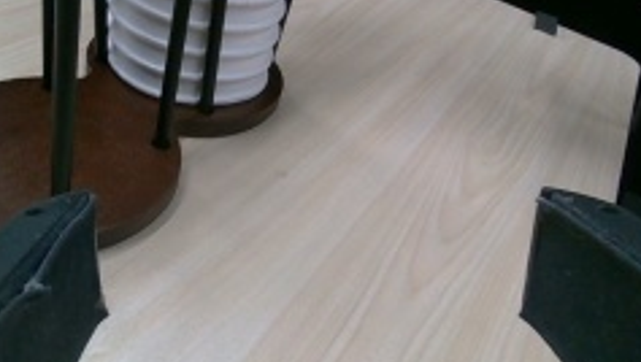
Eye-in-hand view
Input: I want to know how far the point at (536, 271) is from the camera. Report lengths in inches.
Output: 3.9
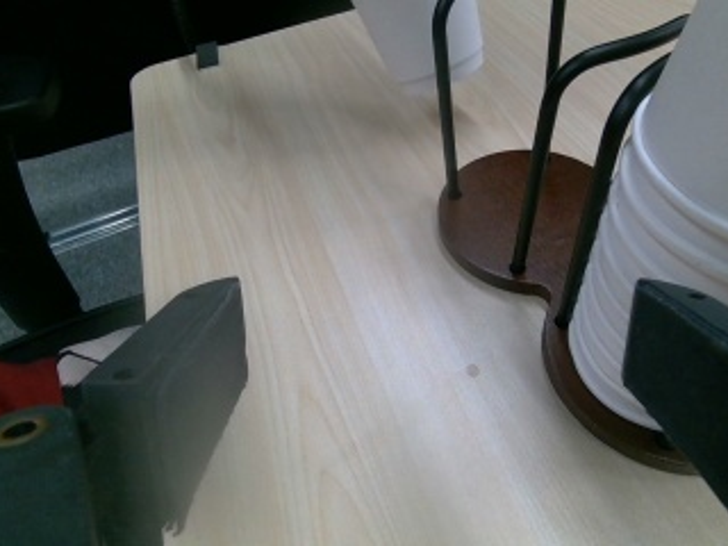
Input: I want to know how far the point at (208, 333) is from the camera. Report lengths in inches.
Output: 3.3
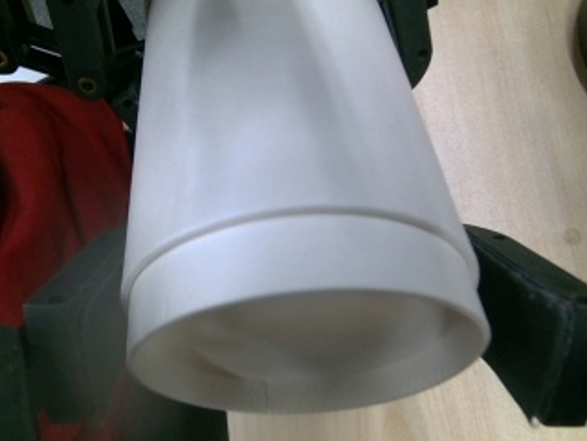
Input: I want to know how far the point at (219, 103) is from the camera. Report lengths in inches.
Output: 2.9
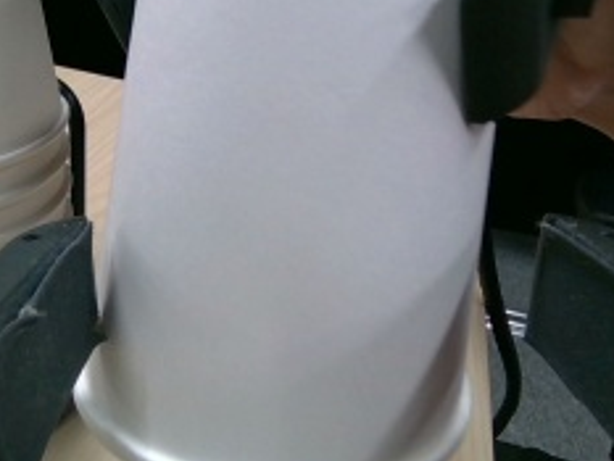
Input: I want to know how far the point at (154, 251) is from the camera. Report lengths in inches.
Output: 3.6
